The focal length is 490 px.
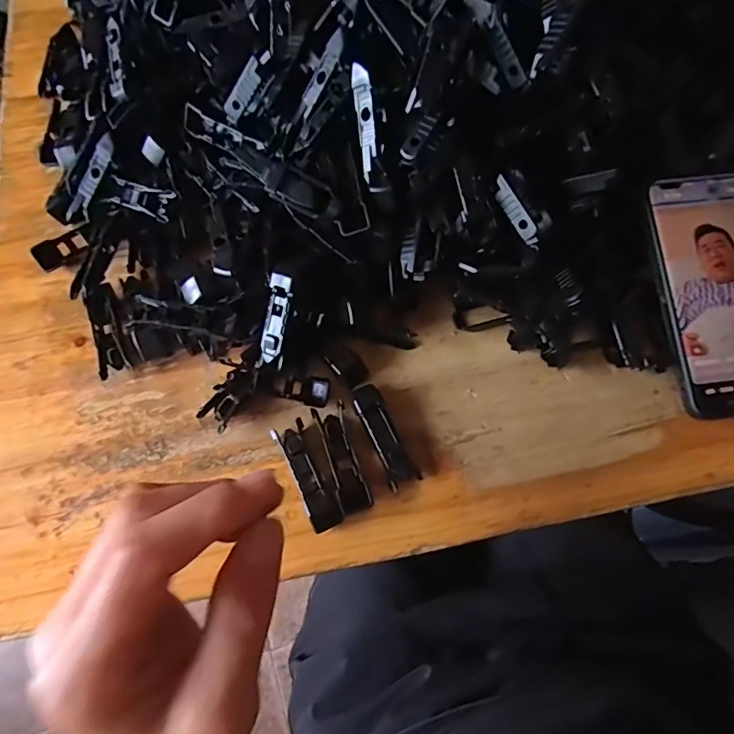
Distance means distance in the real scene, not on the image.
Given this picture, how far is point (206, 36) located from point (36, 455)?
0.299 m

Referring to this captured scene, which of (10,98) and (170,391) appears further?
(10,98)

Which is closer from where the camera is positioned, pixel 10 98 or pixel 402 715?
pixel 402 715

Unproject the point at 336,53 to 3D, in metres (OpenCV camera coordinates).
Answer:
(-0.018, -0.187, 0.291)

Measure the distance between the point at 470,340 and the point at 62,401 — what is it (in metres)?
0.271

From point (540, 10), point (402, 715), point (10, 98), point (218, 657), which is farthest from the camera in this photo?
point (10, 98)

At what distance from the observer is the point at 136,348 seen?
31.6cm

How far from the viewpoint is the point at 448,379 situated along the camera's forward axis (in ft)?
1.062

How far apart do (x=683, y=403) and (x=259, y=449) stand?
273 mm

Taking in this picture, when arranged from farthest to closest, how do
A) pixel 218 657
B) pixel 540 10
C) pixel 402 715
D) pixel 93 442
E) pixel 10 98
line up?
pixel 10 98 → pixel 402 715 → pixel 93 442 → pixel 540 10 → pixel 218 657

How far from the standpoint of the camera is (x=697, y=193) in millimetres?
328

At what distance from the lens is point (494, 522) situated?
28.9cm

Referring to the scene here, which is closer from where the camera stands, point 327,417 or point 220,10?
point 327,417

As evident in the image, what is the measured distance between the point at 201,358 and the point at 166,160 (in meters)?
0.142

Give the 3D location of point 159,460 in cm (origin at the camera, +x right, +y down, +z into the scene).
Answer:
(-12.9, 5.8, 30.1)

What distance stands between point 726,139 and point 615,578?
1.162 feet

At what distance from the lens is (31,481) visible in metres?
0.294

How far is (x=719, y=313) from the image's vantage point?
31.5cm

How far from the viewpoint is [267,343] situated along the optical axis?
294 mm

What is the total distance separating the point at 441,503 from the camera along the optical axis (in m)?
0.292

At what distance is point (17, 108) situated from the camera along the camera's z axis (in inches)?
15.68

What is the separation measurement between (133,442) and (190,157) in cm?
19.5

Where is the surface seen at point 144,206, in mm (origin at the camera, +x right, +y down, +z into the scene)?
(-147, -106, 321)
